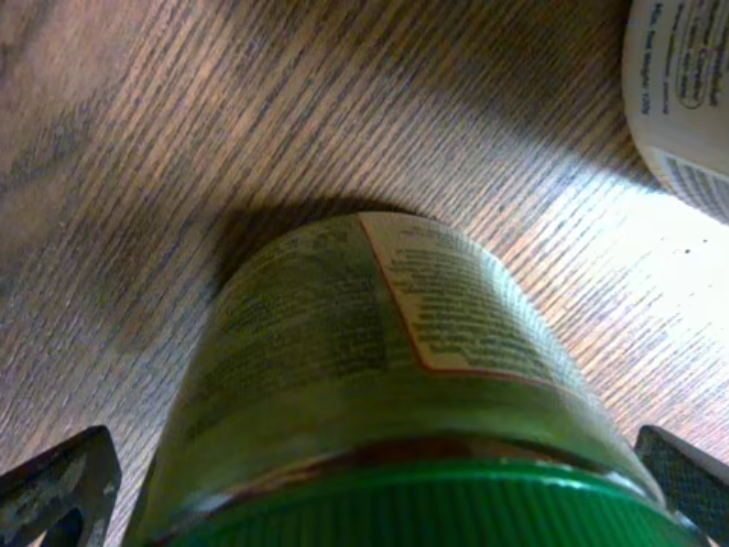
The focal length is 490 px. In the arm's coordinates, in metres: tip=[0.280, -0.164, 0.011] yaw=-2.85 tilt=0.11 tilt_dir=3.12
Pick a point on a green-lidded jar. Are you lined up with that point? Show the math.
Green-lidded jar: at (389, 420)
Spot straight below the gripper: (370, 382)
Error right in the image ≈ -0.004 m
Error up in the image ≈ 0.044 m, after correcting for the viewing angle (in raw pixels, the point is below the landing spot)
Image right, in the arm's axes = (cos(yaw), sin(yaw)) = (cos(-2.85), sin(-2.85)) = (-0.958, -0.287)
Image up, in the arm's axes = (-sin(yaw), cos(yaw)) = (0.287, -0.958)
Move = error right * image right + error up * image up = -0.004 * (-0.958, -0.287) + 0.044 * (0.287, -0.958) = (0.016, -0.041) m
Goal = tip + move = (0.280, -0.164) + (0.016, -0.041) = (0.296, -0.205) m
Distance to move = sqrt(0.016^2 + (-0.041)^2) = 0.044 m
Lined up (within 0.02 m)? 0.044 >= 0.02, so no
